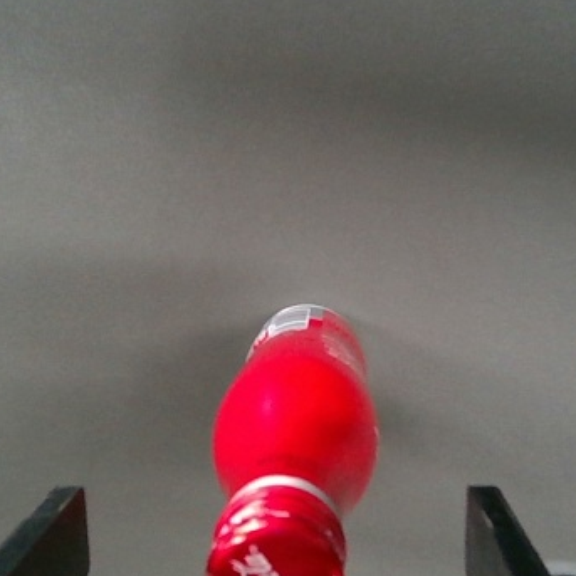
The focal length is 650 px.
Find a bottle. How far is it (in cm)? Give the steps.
Pixel: (296, 418)
Edge pixels: (216, 471), (367, 478)
Apparent size = √((367 − 216)² + (478 − 471)²) = 151 px
True size ≈ 4.2 cm
Distance from the camera = focal length × true size / apparent size = 650 × 4.2 / 151 = 18.1 cm
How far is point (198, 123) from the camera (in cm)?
29.0
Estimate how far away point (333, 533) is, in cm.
13.8
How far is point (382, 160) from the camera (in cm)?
29.2
